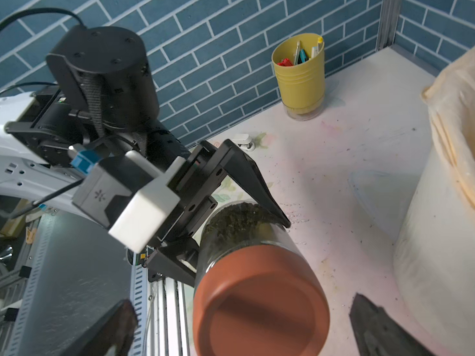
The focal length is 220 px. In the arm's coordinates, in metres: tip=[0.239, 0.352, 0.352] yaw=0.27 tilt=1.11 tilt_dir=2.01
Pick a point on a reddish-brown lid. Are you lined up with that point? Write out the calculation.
Reddish-brown lid: at (260, 314)
Spot straight below the gripper: (254, 314)
Error right in the picture ~ 0.002 m
Error up in the picture ~ 0.000 m
Picture right, in the arm's axes = (cos(yaw), sin(yaw)) = (cos(0.27), sin(0.27)) = (0.964, 0.267)
Picture up, in the arm's axes = (-sin(yaw), cos(yaw)) = (-0.267, 0.964)
Move = error right * picture right + error up * picture up = 0.002 * (0.964, 0.267) + 0.000 * (-0.267, 0.964) = (0.002, 0.001) m
New position = tip + move = (0.239, 0.352) + (0.002, 0.001) = (0.241, 0.353) m
Length of the move = sqrt(0.002**2 + 0.001**2) = 0.002 m
Lined up (within 0.02 m)? 0.002 < 0.02, so yes
